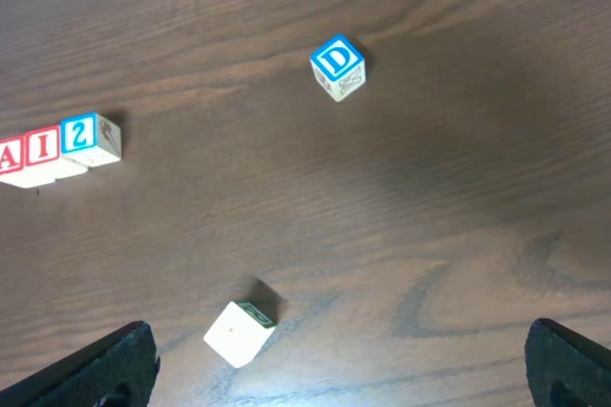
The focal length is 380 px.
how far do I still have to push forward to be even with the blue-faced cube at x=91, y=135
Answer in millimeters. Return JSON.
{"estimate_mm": 211}

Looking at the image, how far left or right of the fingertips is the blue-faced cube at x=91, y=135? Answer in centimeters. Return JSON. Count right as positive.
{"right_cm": -18.5}

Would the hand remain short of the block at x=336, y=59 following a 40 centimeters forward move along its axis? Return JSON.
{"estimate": false}

